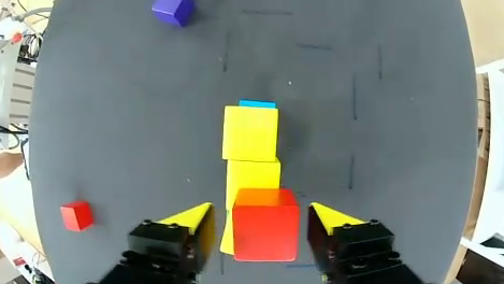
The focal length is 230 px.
Taking the top-left corner as the origin, which would have the maximum y pixel coordinate, the purple cube near (172, 8) or the red cube near (265, 215)?
the red cube
Which way would a fan aimed from the purple cube near (172, 8) at the yellow cube near (248, 126) push the air, left or right as seen by the camera?
right
If the purple cube near (172, 8) were perfectly sharp in this shot, would any blur on the red cube near (265, 215) come from it being in front of the focus or behind the focus?
in front of the focus
Is it wrong to say that the purple cube near (172, 8) sits right of the yellow cube near (248, 126) from the camera's point of view?
yes
